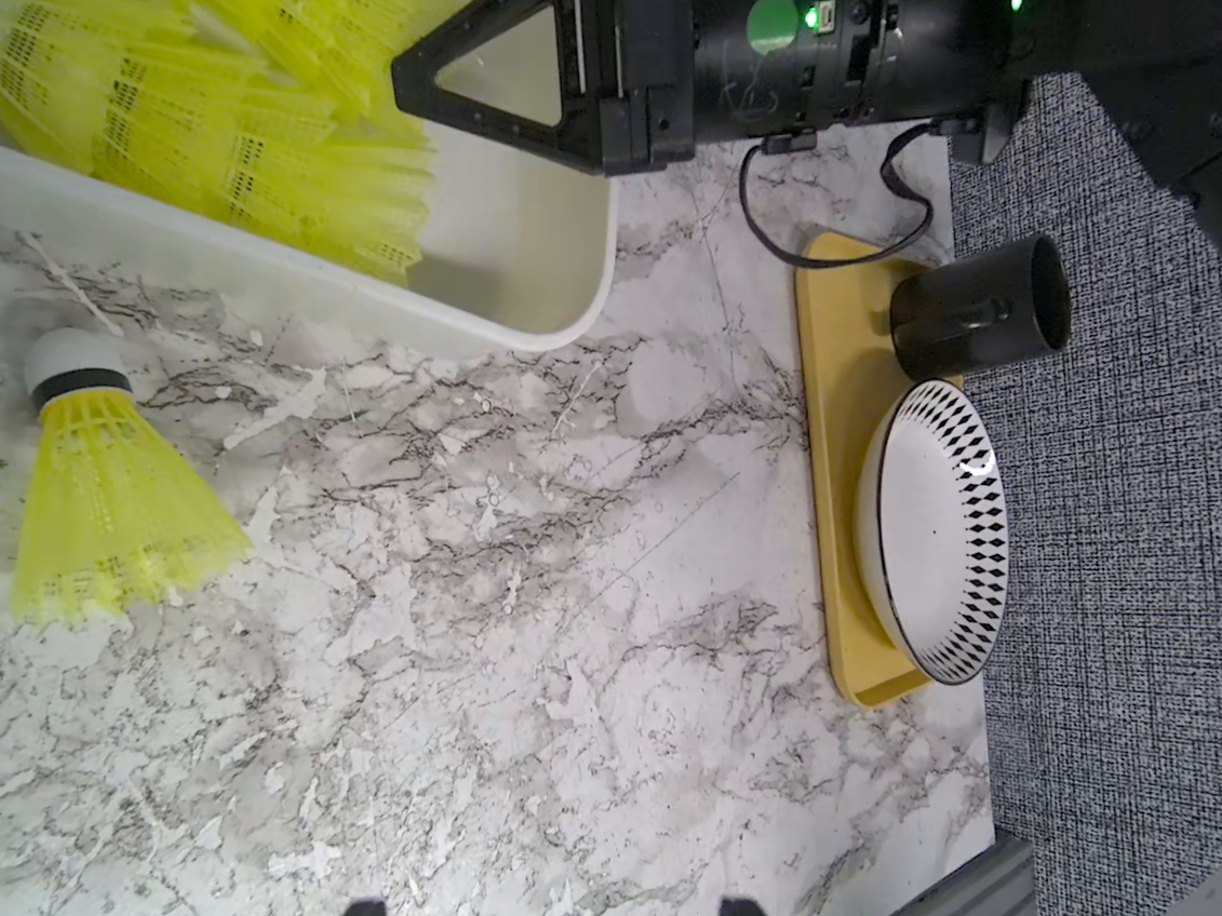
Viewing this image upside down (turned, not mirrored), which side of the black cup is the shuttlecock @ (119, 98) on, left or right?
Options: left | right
right
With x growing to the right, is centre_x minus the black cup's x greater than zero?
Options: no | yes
no
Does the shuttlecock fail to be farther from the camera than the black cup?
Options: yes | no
yes
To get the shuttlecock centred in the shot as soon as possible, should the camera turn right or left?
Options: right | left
left
